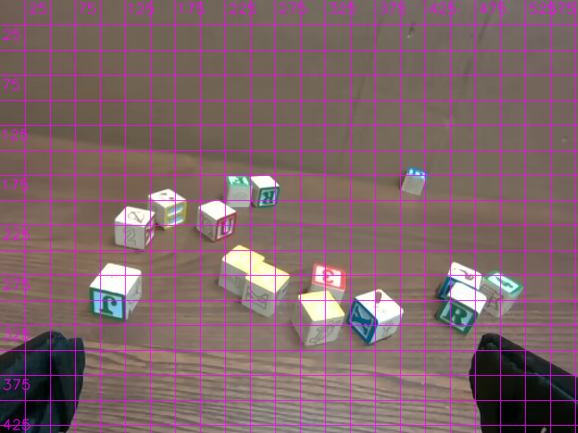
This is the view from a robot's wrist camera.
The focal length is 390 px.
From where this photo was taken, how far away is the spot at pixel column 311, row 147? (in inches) 24.6 inches.
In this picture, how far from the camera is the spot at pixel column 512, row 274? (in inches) 18.8 inches.
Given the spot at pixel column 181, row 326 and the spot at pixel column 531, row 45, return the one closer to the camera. The spot at pixel column 181, row 326.
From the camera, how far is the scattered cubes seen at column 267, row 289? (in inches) 12.8 inches.
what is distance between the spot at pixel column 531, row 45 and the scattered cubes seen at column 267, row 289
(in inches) 20.6 inches.
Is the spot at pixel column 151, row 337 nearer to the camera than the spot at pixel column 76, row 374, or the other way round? The spot at pixel column 76, row 374.
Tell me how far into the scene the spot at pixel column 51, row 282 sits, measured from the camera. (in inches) 12.6 inches.
